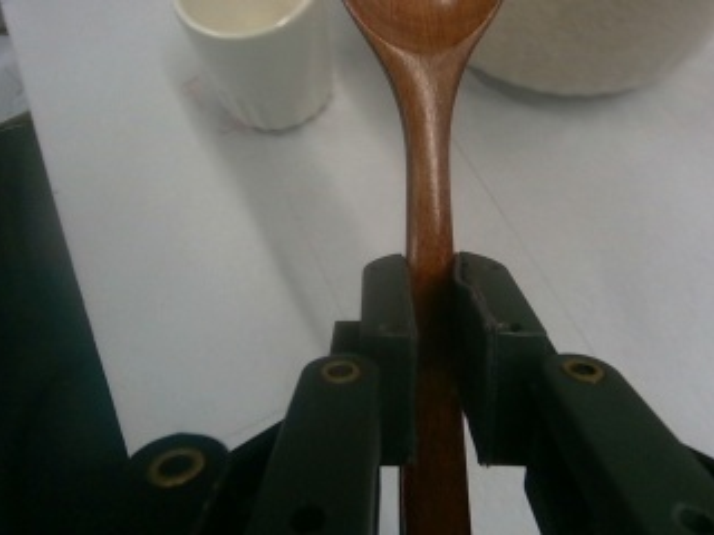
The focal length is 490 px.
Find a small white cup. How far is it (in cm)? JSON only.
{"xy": [257, 39], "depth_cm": 19.7}
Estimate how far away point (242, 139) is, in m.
0.26
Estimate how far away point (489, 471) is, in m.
0.20
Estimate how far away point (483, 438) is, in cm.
7.5
